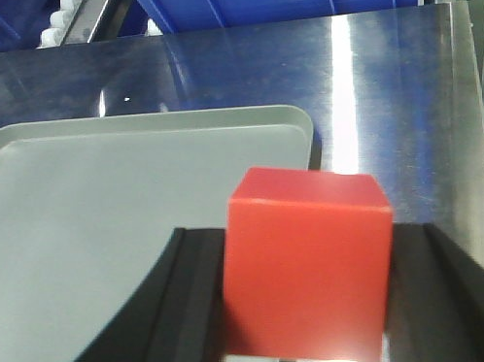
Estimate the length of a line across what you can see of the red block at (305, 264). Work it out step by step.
Real size: about 3.4 cm
Endpoints: (224, 260), (388, 269)
Size in pixels = sqrt((388 - 224)^2 + (269 - 260)^2) = 164 px
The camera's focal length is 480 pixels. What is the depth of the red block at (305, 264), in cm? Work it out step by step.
Depth = focal length * real size / size in pixels = 480 * 3.4 / 164 = 10.0 cm
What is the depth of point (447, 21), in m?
0.459
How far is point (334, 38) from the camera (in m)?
0.487
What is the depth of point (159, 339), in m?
0.078
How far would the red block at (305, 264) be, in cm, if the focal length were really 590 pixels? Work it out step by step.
Depth = focal length * real size / size in pixels = 590 * 3.4 / 164 = 12.2 cm
